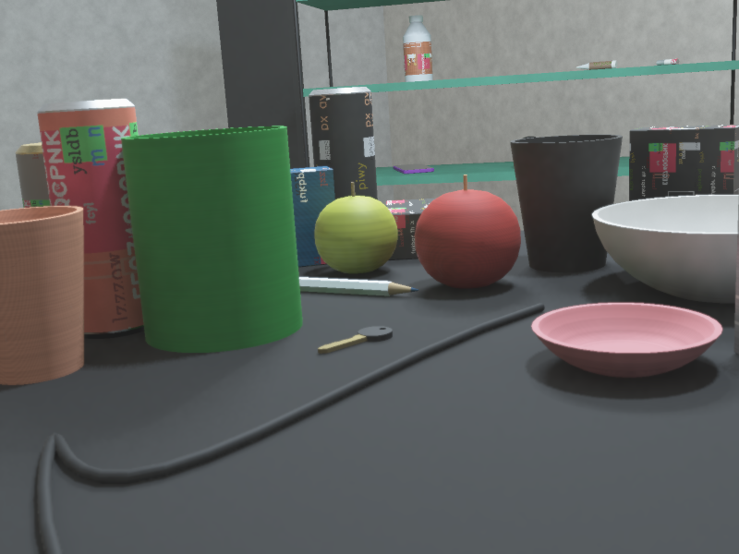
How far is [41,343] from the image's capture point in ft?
1.356

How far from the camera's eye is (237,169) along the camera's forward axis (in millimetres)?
436

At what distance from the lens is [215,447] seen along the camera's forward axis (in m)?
0.315

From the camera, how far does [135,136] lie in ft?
1.573

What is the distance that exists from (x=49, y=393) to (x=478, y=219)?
26.6 centimetres

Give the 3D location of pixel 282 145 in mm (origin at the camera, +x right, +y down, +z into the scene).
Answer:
(-47, -71, 460)

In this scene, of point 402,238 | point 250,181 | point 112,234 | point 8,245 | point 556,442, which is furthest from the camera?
point 402,238

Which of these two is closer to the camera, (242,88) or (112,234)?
(112,234)

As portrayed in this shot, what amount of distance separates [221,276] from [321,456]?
0.520ft

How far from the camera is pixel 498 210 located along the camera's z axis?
531 mm

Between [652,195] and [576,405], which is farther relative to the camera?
[652,195]

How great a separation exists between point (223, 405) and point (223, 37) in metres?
2.396

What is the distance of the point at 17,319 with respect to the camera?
1.332 ft

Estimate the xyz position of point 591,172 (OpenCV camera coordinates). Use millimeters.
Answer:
(147, -69, 562)

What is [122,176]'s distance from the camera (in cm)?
47.7

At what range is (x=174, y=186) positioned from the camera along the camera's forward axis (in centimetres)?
43.3

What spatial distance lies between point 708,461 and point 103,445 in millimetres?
224
